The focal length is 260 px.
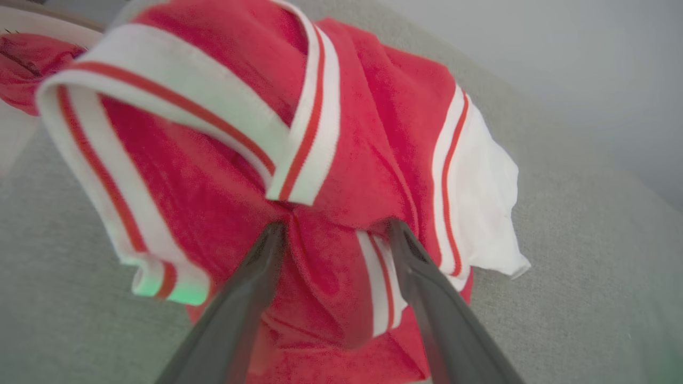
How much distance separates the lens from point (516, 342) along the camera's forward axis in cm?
19.5

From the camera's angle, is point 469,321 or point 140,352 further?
point 140,352

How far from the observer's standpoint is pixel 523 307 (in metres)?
0.205

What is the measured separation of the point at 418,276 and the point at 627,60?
471mm

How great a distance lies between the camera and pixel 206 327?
0.060 m

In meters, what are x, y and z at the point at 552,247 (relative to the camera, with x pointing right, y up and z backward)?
(0.194, -0.056, -0.235)

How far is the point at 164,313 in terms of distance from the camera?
0.462 ft

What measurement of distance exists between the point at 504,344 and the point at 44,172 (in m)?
0.333

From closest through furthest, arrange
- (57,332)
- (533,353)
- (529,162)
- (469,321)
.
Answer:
(469,321) → (57,332) → (533,353) → (529,162)

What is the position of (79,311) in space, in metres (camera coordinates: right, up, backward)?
(-0.139, -0.067, -0.133)

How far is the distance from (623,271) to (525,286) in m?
0.161

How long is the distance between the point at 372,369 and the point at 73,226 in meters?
0.189

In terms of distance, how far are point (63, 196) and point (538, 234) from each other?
35.6 cm

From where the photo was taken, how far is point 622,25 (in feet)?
0.953

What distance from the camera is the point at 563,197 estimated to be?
260mm

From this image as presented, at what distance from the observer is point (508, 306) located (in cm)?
20.0

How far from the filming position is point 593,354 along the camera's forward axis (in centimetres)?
21.8

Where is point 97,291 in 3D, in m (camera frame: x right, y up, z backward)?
(-0.132, -0.057, -0.138)

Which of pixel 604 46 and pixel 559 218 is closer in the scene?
pixel 559 218

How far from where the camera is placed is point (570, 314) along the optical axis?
8.65 inches

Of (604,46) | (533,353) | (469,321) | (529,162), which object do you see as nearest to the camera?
(469,321)

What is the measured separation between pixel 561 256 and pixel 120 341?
33.7cm

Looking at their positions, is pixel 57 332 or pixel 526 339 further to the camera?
pixel 526 339
